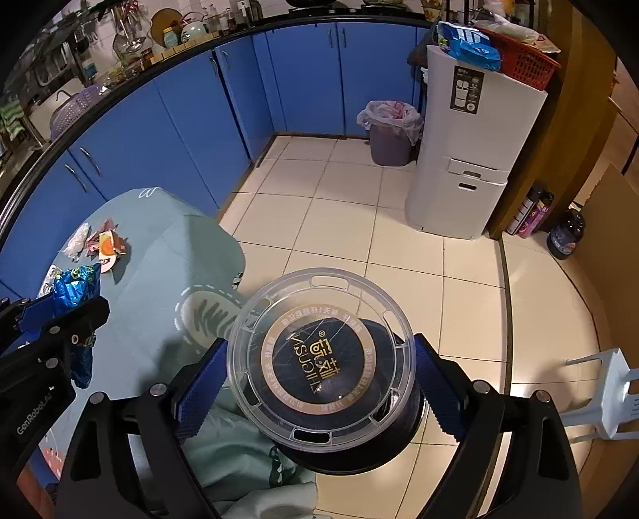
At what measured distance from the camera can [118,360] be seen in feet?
0.602

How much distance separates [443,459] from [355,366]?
0.779 m

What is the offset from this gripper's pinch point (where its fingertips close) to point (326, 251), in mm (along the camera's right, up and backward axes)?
(28, 112, -813)

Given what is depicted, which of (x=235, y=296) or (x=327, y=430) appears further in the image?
(x=235, y=296)

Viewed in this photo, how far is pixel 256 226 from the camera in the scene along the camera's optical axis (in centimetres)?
104.6

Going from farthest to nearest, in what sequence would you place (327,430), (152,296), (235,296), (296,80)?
1. (296,80)
2. (235,296)
3. (152,296)
4. (327,430)

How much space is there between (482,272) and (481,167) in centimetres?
41.9

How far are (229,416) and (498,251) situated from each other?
43.43 inches

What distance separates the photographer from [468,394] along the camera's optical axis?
65 mm

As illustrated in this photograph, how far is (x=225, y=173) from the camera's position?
3.424 feet

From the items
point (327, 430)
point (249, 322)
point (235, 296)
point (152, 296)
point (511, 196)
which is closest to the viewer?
point (327, 430)

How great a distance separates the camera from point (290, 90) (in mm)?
1097

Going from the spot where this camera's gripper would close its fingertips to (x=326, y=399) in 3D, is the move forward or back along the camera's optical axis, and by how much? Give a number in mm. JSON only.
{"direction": "back", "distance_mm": 27}

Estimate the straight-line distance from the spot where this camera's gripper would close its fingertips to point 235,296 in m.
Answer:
0.215

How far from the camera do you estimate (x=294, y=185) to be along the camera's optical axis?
1.156 m

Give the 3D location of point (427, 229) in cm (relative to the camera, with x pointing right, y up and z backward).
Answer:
(44.6, 16.9, -92.9)

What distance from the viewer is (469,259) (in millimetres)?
854

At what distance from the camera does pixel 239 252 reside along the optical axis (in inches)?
17.66

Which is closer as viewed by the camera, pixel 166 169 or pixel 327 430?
pixel 327 430

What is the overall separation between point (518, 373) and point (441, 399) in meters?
0.868

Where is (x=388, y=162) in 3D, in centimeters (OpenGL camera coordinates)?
(36.0, 56.3, -114.9)

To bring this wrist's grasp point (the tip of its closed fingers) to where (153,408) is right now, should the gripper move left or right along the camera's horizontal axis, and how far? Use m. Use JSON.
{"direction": "left", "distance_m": 0.054}

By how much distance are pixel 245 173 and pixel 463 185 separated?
1058mm

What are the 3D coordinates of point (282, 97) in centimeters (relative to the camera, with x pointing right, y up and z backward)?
(-21.5, 100.5, -114.9)

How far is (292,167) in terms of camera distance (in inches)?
48.69

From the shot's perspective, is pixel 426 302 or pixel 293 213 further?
pixel 293 213

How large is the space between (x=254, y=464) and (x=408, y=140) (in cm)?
128.2
